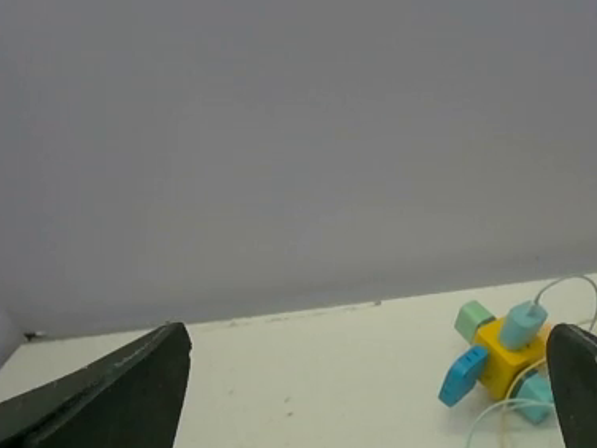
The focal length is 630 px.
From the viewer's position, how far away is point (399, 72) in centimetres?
75.5

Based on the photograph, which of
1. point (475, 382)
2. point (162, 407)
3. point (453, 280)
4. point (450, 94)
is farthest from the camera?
point (453, 280)

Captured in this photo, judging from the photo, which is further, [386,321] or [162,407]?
[386,321]

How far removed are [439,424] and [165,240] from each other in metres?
0.512

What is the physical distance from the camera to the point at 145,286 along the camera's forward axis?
1.048 m

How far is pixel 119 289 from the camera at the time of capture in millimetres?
1064

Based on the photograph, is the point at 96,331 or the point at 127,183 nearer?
the point at 127,183

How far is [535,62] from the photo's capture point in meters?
0.709

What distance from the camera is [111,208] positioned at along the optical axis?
0.974 m

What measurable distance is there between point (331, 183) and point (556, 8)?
35.4 centimetres

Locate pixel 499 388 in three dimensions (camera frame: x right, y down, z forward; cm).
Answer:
(21.4, 17.5, 63.9)

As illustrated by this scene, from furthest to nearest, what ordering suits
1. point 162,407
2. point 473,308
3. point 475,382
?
point 473,308
point 475,382
point 162,407

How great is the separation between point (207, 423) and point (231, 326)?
0.638 feet

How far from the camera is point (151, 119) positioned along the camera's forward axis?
874 millimetres

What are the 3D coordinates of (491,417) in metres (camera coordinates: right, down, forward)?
(0.211, 0.212, 0.656)

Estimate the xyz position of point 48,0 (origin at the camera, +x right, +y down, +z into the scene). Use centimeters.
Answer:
(-30.3, -27.2, 81.8)

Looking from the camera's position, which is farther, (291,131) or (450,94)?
(291,131)

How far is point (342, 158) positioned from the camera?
834 mm

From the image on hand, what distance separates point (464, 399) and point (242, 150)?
43.6 centimetres

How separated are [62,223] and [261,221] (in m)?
0.324

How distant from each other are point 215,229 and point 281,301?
15.5 cm

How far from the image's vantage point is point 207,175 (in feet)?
2.952

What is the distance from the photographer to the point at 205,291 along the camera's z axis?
102.1cm
